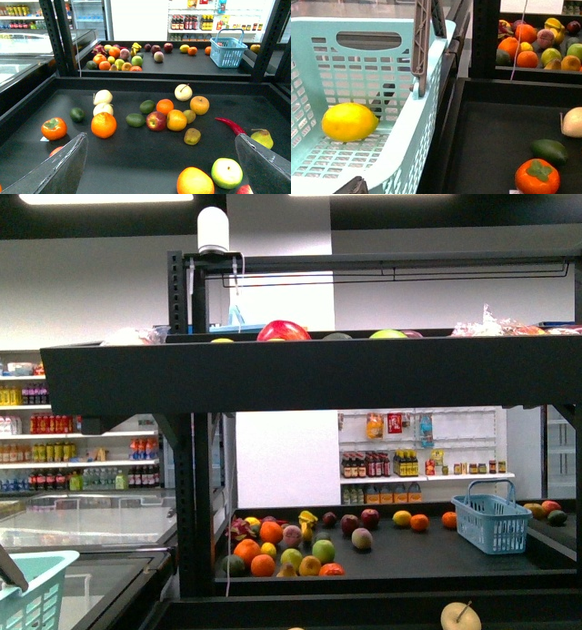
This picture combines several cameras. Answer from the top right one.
| the lemon at pixel (350, 121) width, estimated | 6.2 centimeters |
| approx. length of the lemon at pixel (350, 121) | 8.7 centimeters |
